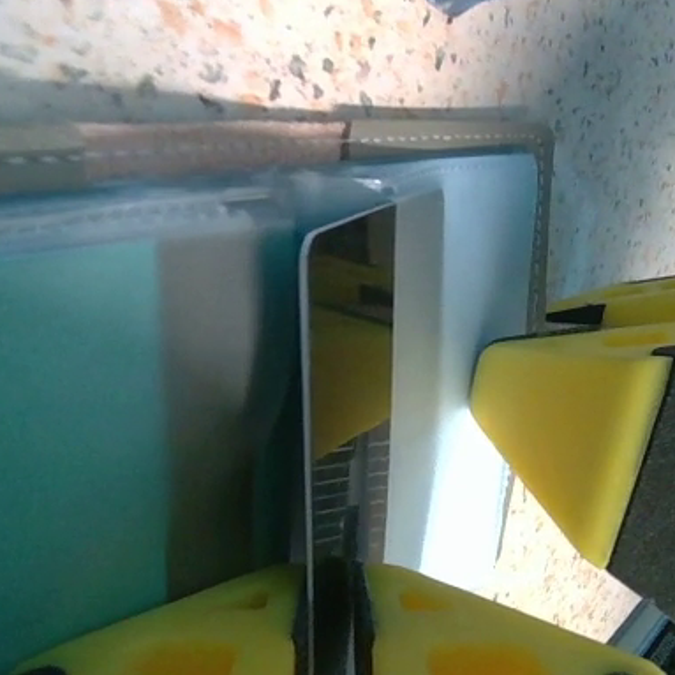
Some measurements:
In its own frame, the gripper should go toward the dark card at pixel (348, 436) by 0.002 m right and 0.014 m up.
Counting only the direction the gripper points, the dark card at pixel (348, 436) is ahead of the jaw tips by 0.018 m.
